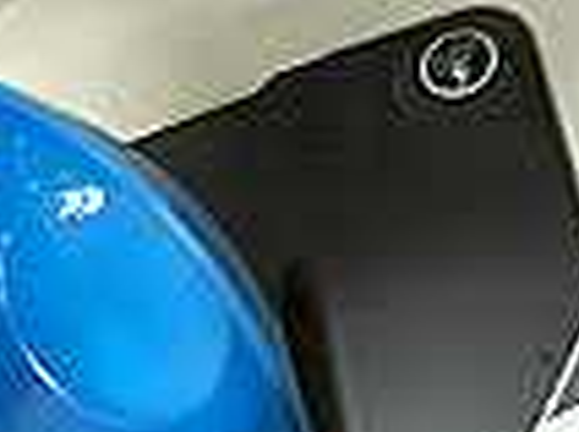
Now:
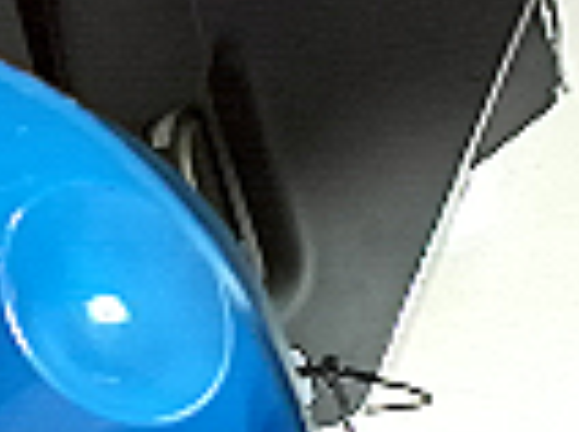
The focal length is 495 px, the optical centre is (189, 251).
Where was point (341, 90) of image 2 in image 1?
[408, 336]
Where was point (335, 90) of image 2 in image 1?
[402, 335]
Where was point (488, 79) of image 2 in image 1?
[560, 360]
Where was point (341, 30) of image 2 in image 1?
[411, 281]
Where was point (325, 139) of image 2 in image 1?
[388, 380]
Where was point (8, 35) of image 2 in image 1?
hidden
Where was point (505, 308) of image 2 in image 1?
out of view
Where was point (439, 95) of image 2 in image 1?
[508, 364]
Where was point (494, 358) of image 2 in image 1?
out of view
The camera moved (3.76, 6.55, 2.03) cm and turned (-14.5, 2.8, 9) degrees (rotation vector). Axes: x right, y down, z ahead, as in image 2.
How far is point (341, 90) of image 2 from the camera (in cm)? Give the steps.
Same point in image 1: (408, 336)
Lens distortion: small
Without the rotation = (408, 336) rotated by (14.5, -2.8, -9) degrees = (380, 177)
Disparity in y = 177 - 90 = 87 px
Pixels from centre = 177 - 251 = -74 px
Depth = (focal length * move down - pixels from centre * move ahead) / disparity = (495 * 6.55 - (-74) * 2.03) / 87 = (3242.25 - (-150.22)) / 87 = 3392.47 / 87 = 39.0 cm
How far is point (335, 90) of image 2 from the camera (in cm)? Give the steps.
Same point in image 1: (402, 335)
Lens distortion: small
Without the rotation = (402, 335) rotated by (14.5, -2.8, -9) degrees = (374, 177)
Disparity in y = 177 - 90 = 87 px
Pixels from centre = 177 - 251 = -74 px
Depth = (focal length * move down - pixels from centre * move ahead) / disparity = (495 * 6.55 - (-74) * 2.03) / 87 = (3242.25 - (-150.22)) / 87 = 3392.47 / 87 = 39.0 cm
